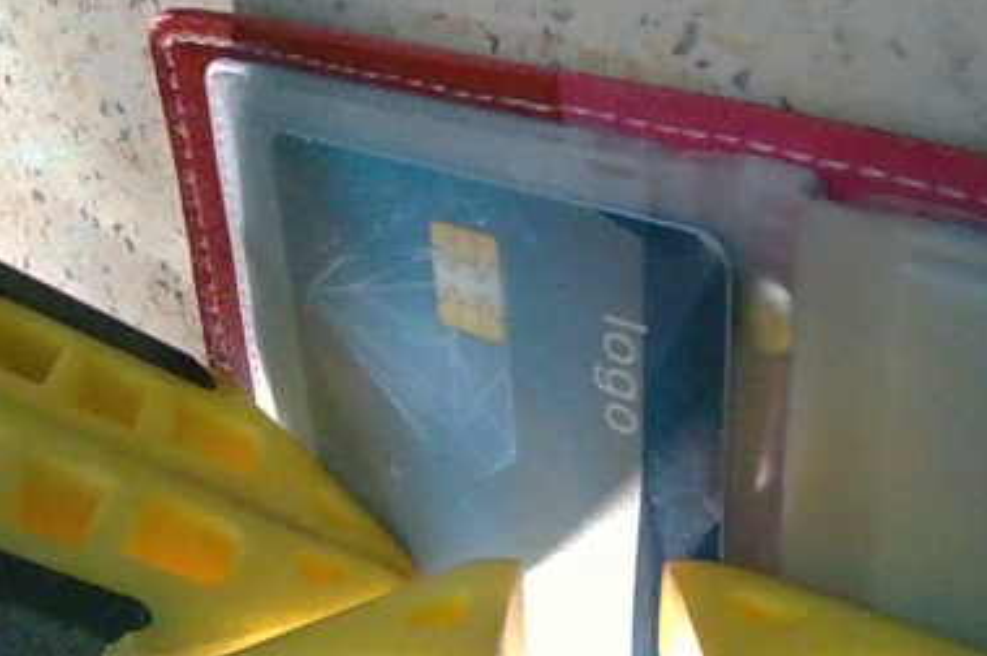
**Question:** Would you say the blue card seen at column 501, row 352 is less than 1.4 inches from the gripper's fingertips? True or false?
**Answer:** true

